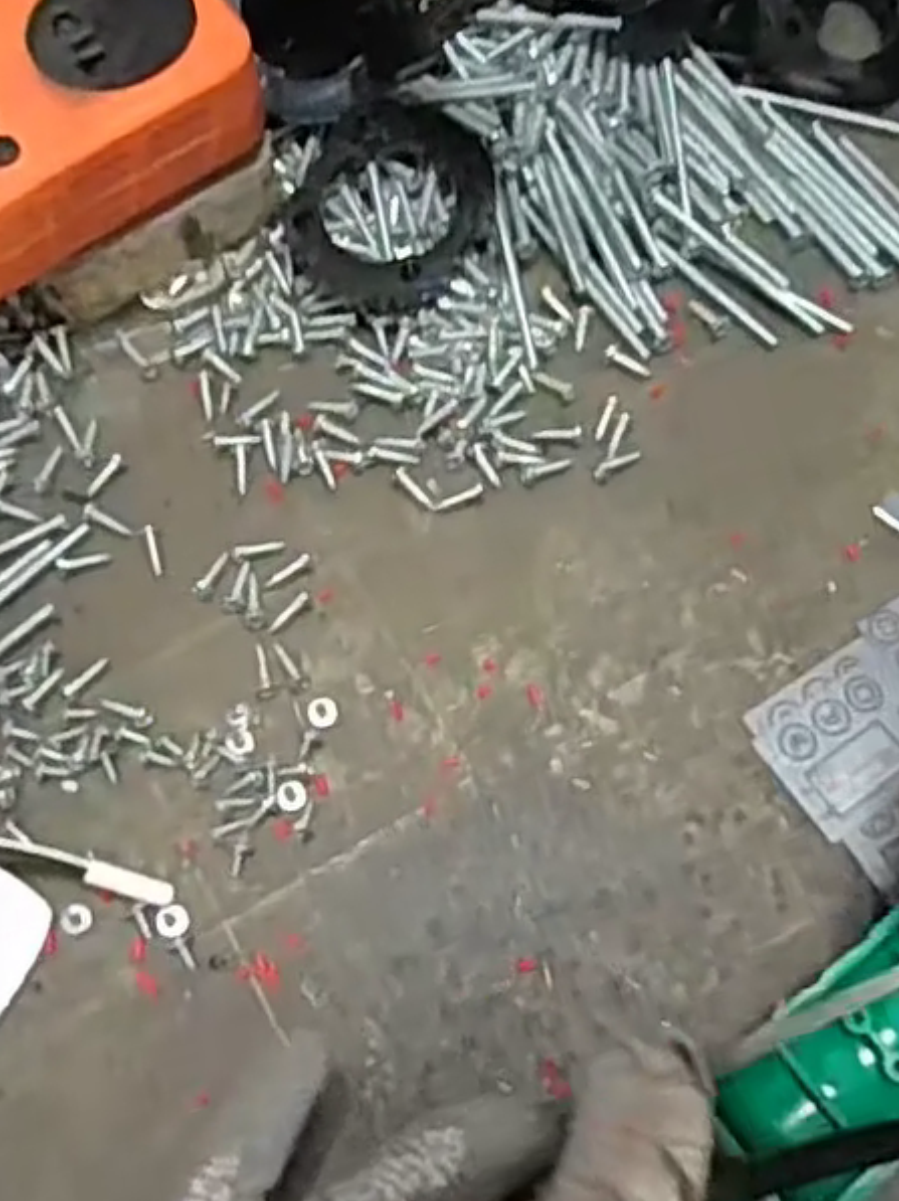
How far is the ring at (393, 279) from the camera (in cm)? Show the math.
Endpoints: (444, 112), (341, 303)
Real size ≈ 6.1 cm
Size in pixels = √((444 − 341)² + (303 − 112)²) = 217 px
Focal length ≈ 1220 px
Distance = focal length × real size ÷ size in pixels = 1220 × 6.1 ÷ 217 = 34.3 cm
